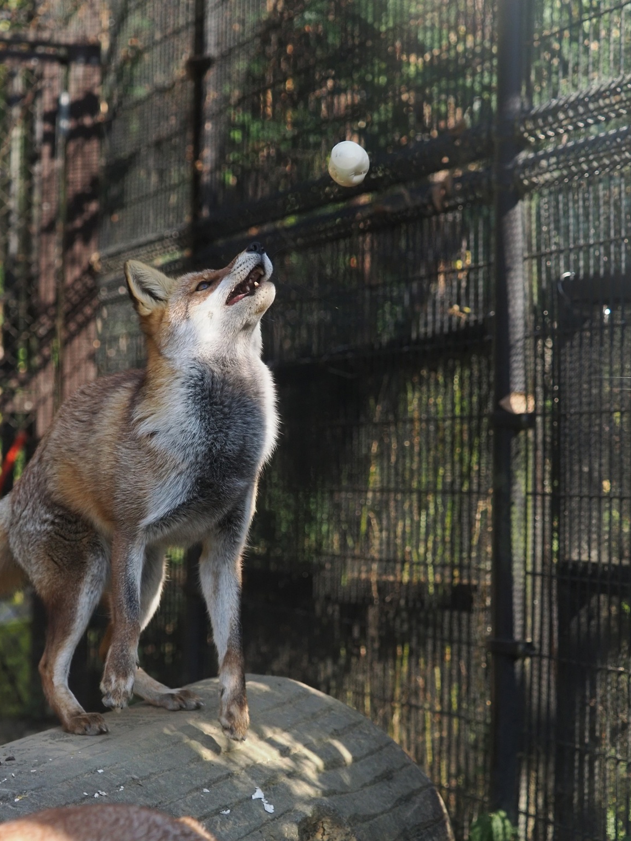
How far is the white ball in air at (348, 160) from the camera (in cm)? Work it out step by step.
Edges: (348, 140), (348, 187)
Physical size ≈ 16.6 cm
Size in pixels = 187 - 140 = 47 px
Focal length ≈ 1080 px
Depth = focal length · physical size / size in pixels = 1080 · 16.6 / 47 = 381.4 cm
